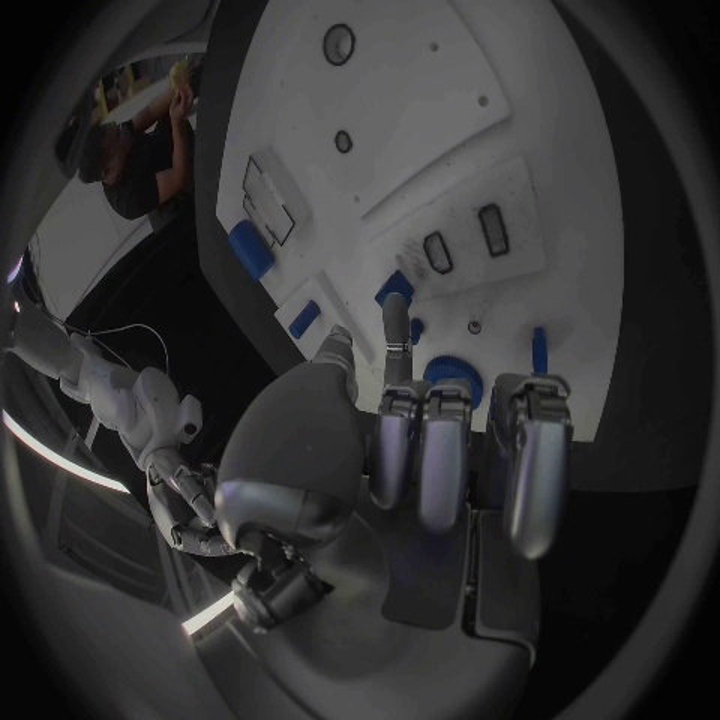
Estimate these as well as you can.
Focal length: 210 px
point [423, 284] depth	0.14 m
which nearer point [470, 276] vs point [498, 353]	point [470, 276]
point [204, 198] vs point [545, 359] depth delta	0.14 m
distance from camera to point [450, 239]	0.10 m
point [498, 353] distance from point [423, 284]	0.07 m
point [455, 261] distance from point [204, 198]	0.39 m
